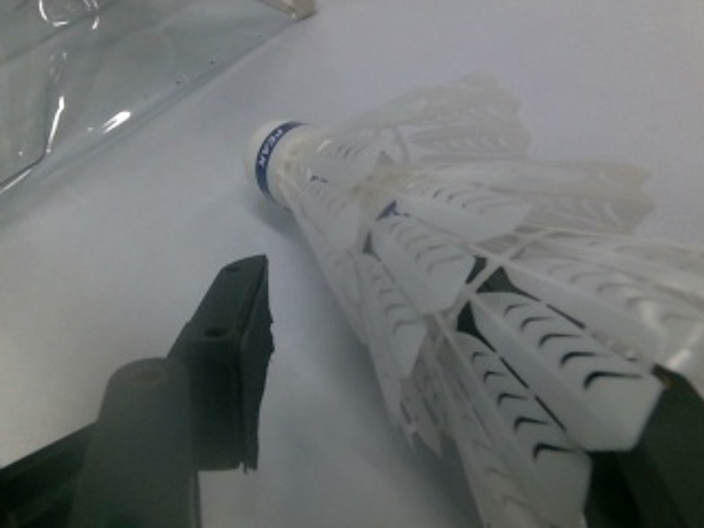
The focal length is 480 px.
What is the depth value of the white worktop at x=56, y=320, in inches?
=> About 5.5 inches from the camera.
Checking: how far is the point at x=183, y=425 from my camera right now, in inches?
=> I'd estimate 2.3 inches.
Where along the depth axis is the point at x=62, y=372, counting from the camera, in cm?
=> The depth is 13.0 centimeters.
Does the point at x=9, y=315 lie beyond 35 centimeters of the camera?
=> no
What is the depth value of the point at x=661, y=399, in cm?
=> About 5.8 centimeters.
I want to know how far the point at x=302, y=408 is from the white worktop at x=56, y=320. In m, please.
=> roughly 0.084 meters
